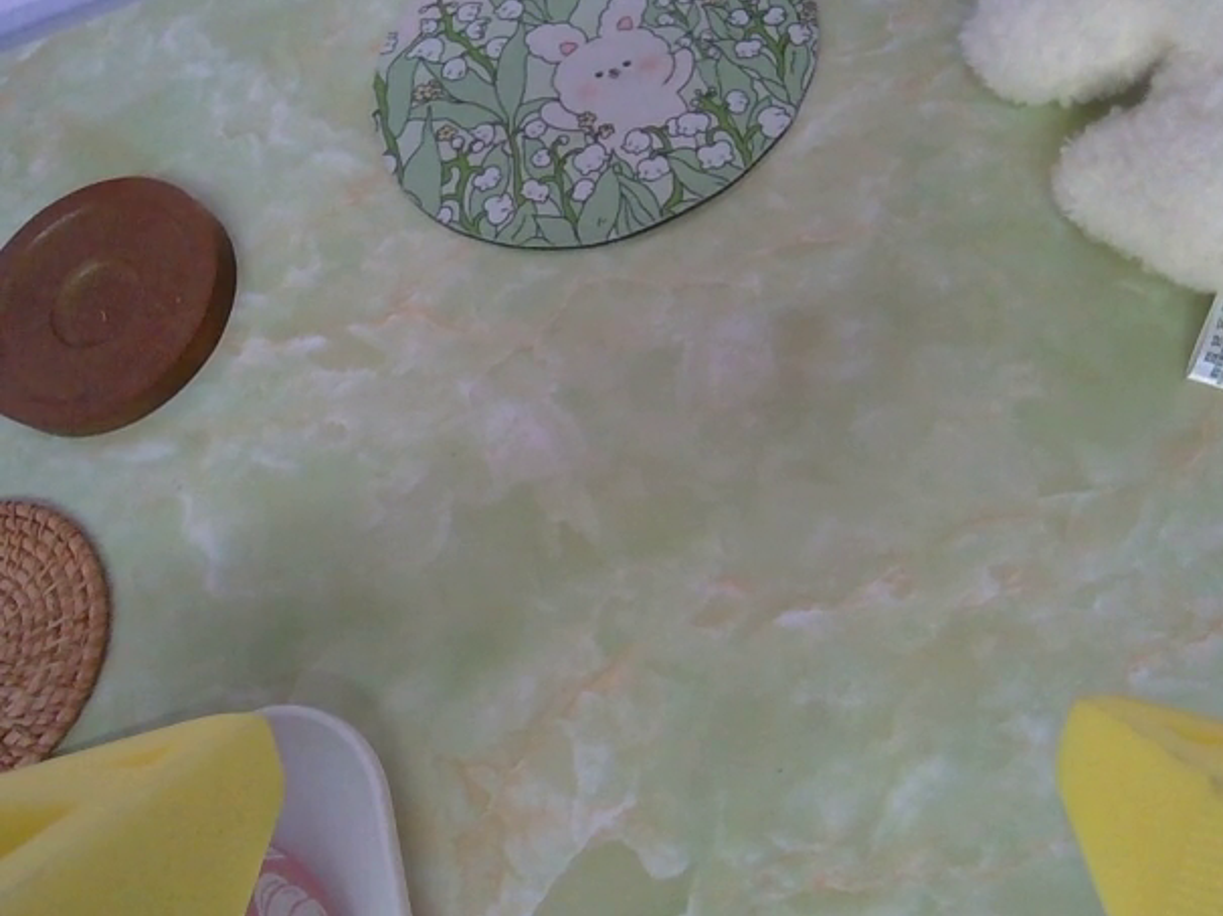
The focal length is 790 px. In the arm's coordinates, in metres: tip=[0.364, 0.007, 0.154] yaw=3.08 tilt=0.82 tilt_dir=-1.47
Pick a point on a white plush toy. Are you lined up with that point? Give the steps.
White plush toy: pixel (1153, 112)
Going straight down, the gripper lands at: (758, 739)
Error right in the picture ≈ 0.126 m
Error up in the picture ≈ 0.161 m
Picture right, in the arm's axes = (cos(yaw), sin(yaw)) = (cos(3.08), sin(3.08)) = (-0.998, 0.062)
Picture up, in the arm's axes = (-sin(yaw), cos(yaw)) = (-0.062, -0.998)
Move = error right × picture right + error up × picture up = 0.126 × (-0.998, 0.062) + 0.161 × (-0.062, -0.998) = (-0.136, -0.153) m
New position = tip + move = (0.364, 0.007) + (-0.136, -0.153) = (0.228, -0.146) m
Length of the move = √((-0.136)² + (-0.153)²) = 0.205 m
Lined up (within 0.02 m)? 0.205 ≥ 0.02, so no
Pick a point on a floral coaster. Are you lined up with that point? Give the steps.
Floral coaster: pixel (597, 89)
Going straight down, the gripper lands at: (758, 739)
Error right in the picture ≈ -0.045 m
Error up in the picture ≈ 0.237 m
Picture right, in the arm's axes = (cos(yaw), sin(yaw)) = (cos(3.08), sin(3.08)) = (-0.998, 0.062)
Picture up, in the arm's axes = (-sin(yaw), cos(yaw)) = (-0.062, -0.998)
Move = error right × picture right + error up × picture up = -0.045 × (-0.998, 0.062) + 0.237 × (-0.062, -0.998) = (0.030, -0.239) m
New position = tip + move = (0.364, 0.007) + (0.030, -0.239) = (0.394, -0.232) m
Length of the move = √(0.030² + (-0.239)²) = 0.241 m
Lined up (within 0.02 m)? 0.241 ≥ 0.02, so no
